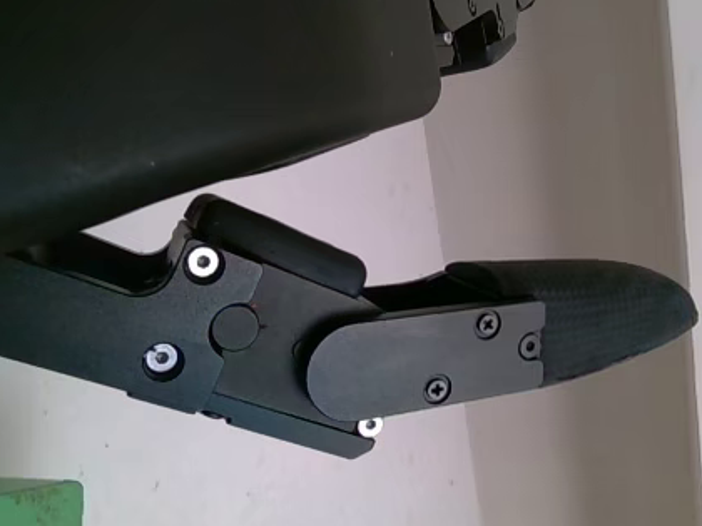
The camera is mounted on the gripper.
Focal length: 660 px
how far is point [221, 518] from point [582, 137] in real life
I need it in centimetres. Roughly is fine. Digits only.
36
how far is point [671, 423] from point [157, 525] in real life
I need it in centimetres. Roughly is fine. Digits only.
42
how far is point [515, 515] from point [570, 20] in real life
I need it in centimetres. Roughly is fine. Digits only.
43
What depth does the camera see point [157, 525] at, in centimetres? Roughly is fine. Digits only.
25
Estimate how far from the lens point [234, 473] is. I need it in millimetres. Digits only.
298
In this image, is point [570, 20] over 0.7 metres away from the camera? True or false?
False.
